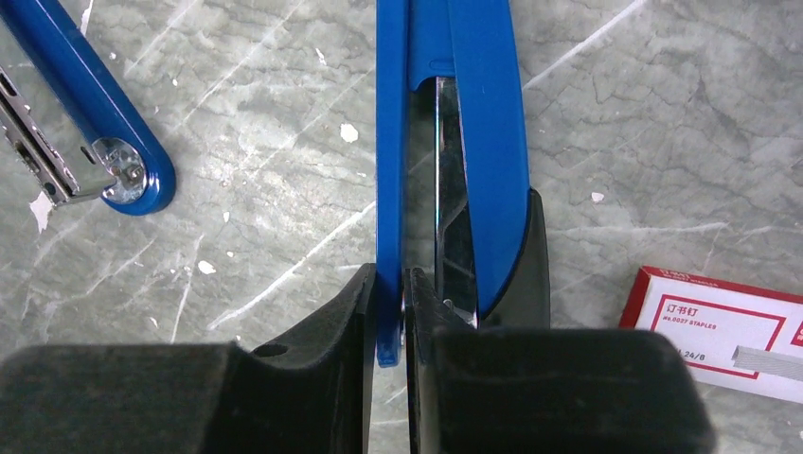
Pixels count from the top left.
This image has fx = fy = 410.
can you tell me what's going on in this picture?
a black gripper is positioned at a blue stapler over a grey marbled surface, with another blue stapler partly in view on the left and a red and white box on the right.
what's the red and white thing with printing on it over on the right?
it's a box of staples.
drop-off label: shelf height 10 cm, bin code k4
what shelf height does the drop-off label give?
10 cm
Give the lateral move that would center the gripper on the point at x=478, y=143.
2.7 centimetres right.
